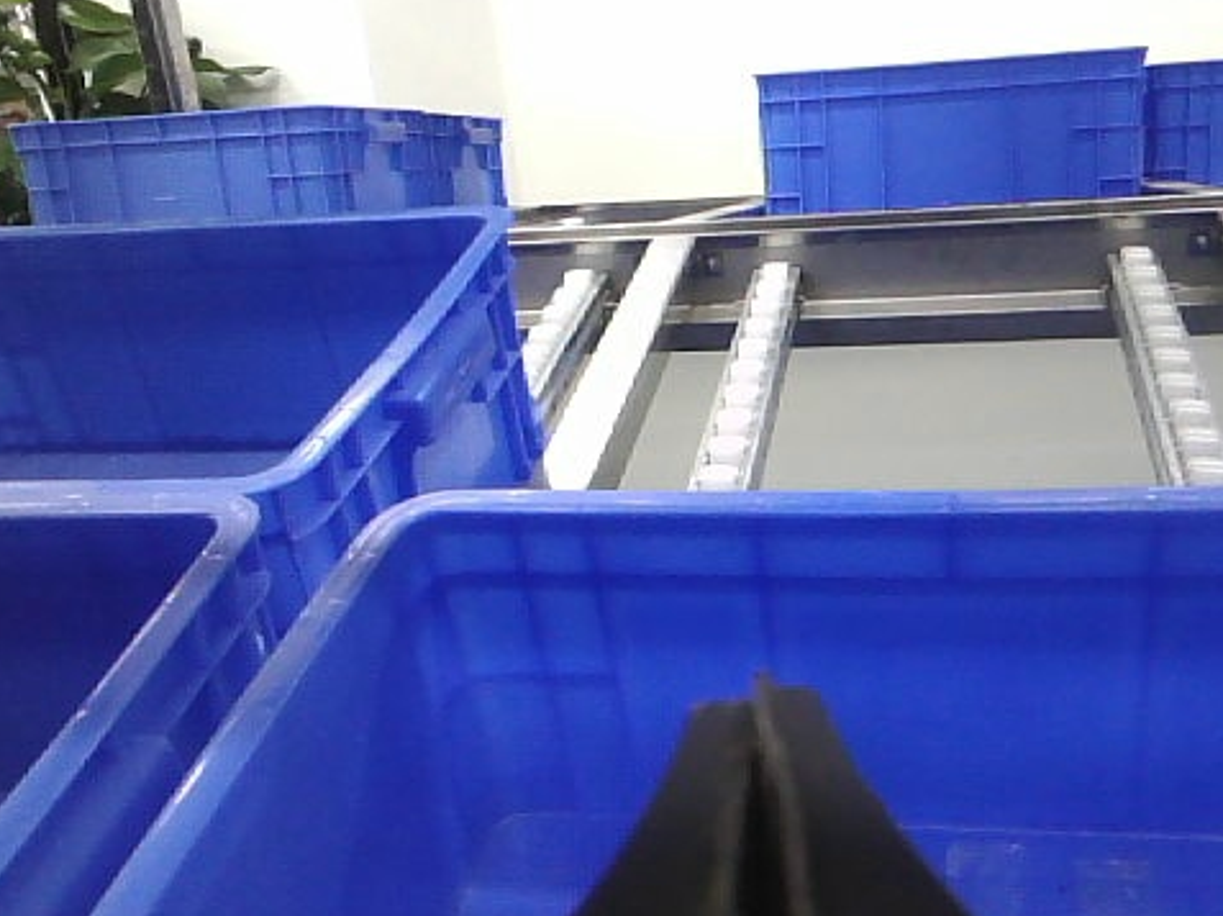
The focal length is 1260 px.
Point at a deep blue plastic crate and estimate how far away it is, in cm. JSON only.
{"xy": [1026, 127], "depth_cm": 143.5}
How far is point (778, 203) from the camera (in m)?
1.504
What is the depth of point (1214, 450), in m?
0.763
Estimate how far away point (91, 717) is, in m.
0.394
